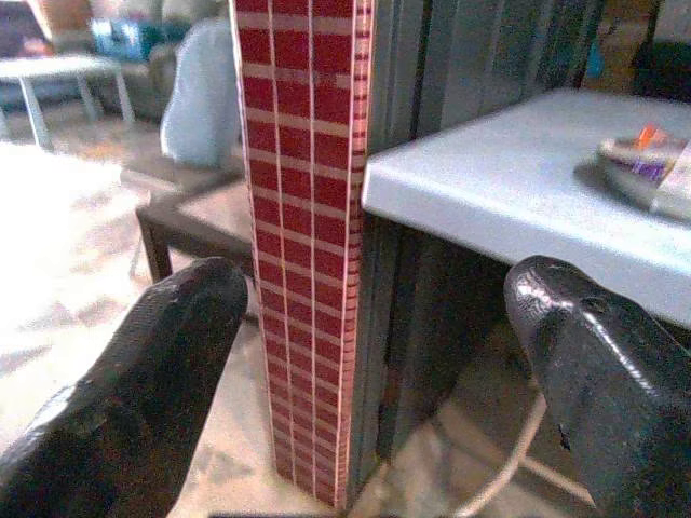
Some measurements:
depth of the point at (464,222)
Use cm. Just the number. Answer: 38
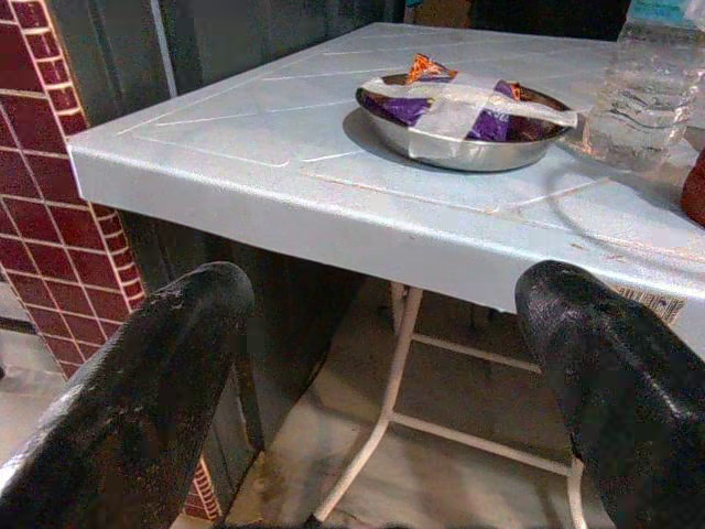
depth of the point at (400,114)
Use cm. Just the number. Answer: 31
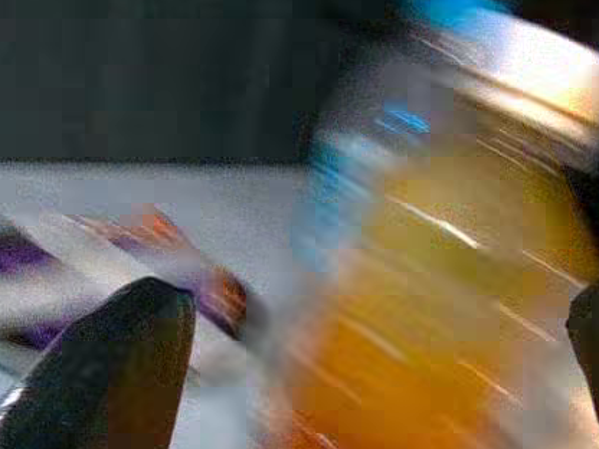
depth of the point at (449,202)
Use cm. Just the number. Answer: 12
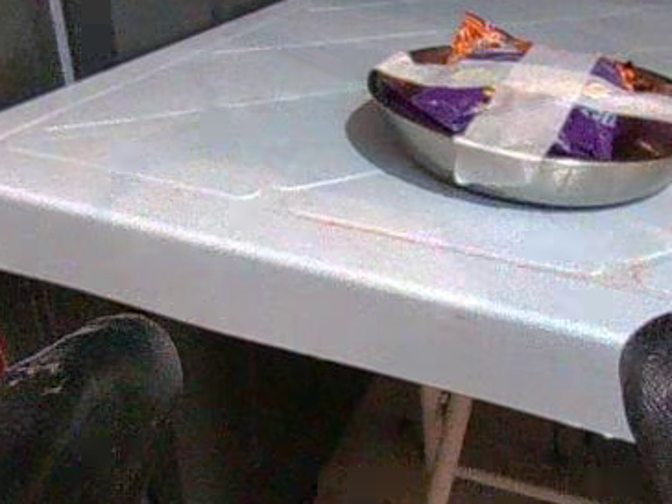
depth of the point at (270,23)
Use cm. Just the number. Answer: 59
